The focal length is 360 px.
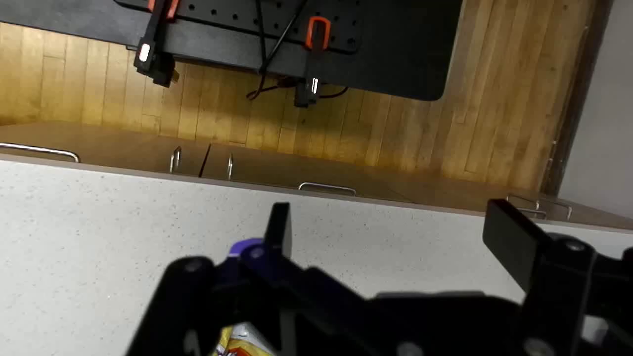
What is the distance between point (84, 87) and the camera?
3.762 ft

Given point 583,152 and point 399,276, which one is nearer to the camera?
point 399,276

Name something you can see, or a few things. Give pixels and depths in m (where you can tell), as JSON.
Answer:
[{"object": "counter", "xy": [123, 238], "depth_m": 0.445}, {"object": "snack packet", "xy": [242, 342]}]

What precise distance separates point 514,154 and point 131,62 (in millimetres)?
1562

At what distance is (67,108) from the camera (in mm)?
1145

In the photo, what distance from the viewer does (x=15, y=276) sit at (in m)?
0.422

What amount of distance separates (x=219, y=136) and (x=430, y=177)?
85.4 centimetres

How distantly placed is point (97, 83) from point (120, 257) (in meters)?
0.931

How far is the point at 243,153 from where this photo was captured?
3.615 ft

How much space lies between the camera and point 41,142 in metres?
0.638

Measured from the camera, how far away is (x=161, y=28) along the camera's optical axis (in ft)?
1.484

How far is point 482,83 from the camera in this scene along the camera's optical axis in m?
1.506

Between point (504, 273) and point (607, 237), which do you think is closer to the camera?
point (504, 273)

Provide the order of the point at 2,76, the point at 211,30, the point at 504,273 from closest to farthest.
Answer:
the point at 211,30
the point at 504,273
the point at 2,76

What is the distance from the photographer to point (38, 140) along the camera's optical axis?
2.184ft

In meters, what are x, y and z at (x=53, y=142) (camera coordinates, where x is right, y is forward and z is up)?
(-0.502, 0.679, 0.060)

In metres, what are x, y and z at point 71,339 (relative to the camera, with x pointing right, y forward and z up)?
(-0.310, 0.452, -0.207)

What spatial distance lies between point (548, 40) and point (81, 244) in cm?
181.2
